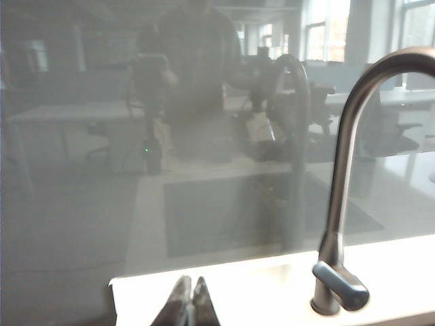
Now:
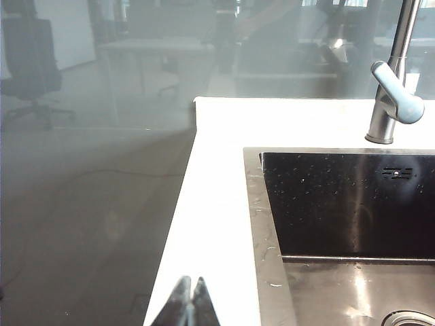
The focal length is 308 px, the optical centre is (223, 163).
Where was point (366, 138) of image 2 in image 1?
[312, 306]
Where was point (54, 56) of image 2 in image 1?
out of view
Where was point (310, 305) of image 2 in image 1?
out of view
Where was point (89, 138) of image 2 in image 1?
out of view
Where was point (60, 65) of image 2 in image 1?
out of view
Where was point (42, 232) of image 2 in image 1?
out of view
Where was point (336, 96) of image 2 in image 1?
[273, 250]
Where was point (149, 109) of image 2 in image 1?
[52, 302]
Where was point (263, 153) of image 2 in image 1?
out of view
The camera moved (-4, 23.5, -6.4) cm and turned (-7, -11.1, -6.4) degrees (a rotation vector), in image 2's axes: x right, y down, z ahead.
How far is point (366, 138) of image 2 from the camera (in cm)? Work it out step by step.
Match in image 1: (312, 306)
Lens distortion: small
With the camera's turn undone = (312, 306) rotated by (7, 11.1, 6.4) degrees = (359, 283)
Shift in y = 283 - 138 = 145 px
Pixels from centre = 283 - 163 = 120 px
Depth = (focal length × move down - pixels from centre × move ahead) / shift = (308 × 23.5 - 120 × (-6.4)) / 145 = (7238 - (-768)) / 145 = 8006 / 145 = 55.2 cm
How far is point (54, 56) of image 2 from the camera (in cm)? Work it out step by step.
Match in image 1: out of view, so can't triangulate
Depth by eye ≈ 57.2 cm
